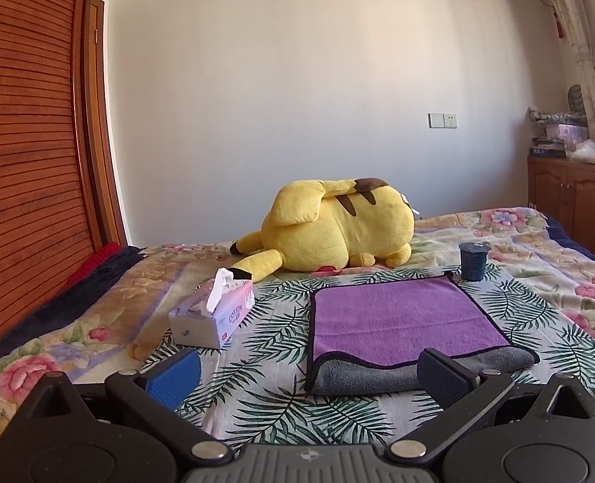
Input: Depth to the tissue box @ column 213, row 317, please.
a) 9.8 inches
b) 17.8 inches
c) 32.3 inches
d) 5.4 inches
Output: b)
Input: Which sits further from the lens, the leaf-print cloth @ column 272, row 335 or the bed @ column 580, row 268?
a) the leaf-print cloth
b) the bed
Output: b)
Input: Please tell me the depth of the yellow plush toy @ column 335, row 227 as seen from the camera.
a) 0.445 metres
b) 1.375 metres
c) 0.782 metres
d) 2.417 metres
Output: c)
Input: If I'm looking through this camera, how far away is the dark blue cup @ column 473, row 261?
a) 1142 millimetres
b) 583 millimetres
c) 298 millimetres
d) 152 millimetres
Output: b)
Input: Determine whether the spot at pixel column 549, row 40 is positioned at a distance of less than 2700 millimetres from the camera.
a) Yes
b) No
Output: a)
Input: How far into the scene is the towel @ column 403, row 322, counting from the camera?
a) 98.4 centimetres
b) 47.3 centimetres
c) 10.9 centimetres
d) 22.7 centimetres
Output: b)
